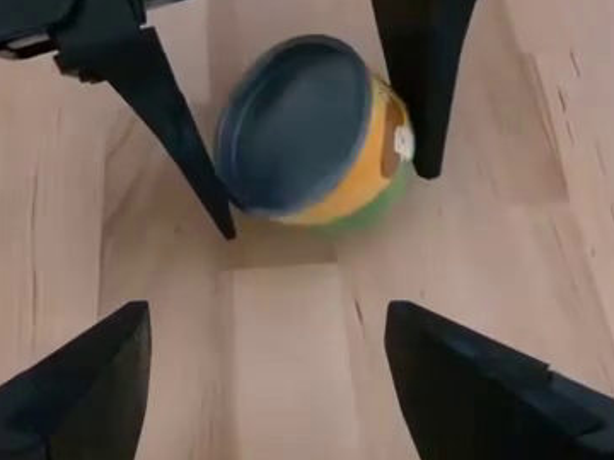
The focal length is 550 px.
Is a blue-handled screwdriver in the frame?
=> no
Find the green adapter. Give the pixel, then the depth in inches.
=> not in view
Guess how far the can is from the lens. Use inches. Leave out the unit.
=> 7.1
